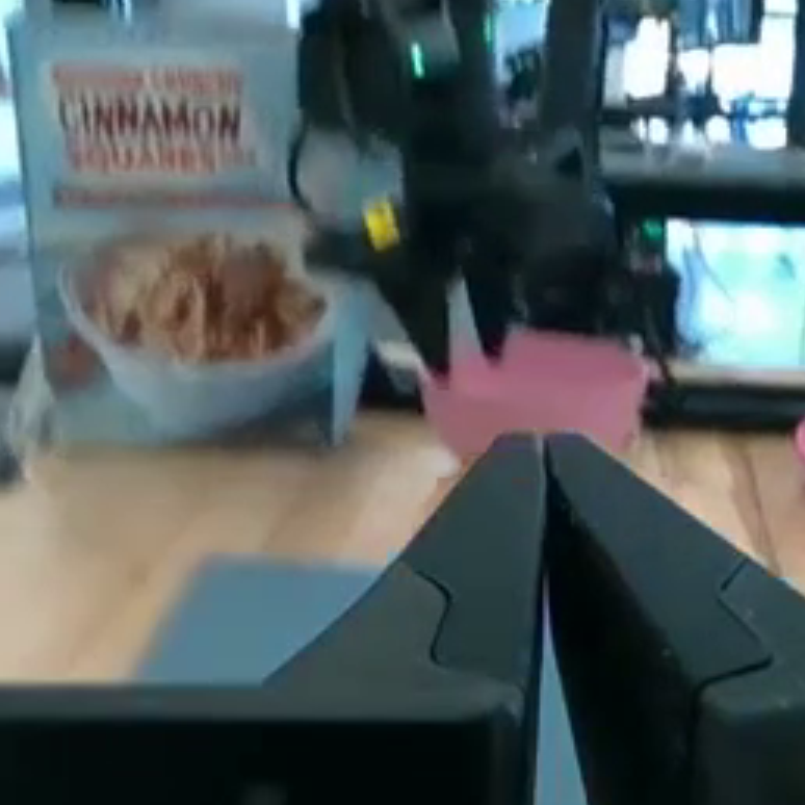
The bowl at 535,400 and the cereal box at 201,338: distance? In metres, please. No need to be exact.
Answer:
About 0.22m, straight-line.
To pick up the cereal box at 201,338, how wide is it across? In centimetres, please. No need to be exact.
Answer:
Best guess: 18cm.
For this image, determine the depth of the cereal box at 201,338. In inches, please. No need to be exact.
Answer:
It's about 26in away.
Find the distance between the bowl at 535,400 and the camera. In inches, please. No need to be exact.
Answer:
26in.
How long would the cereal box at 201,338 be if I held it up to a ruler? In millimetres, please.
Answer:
I'd say 265mm.
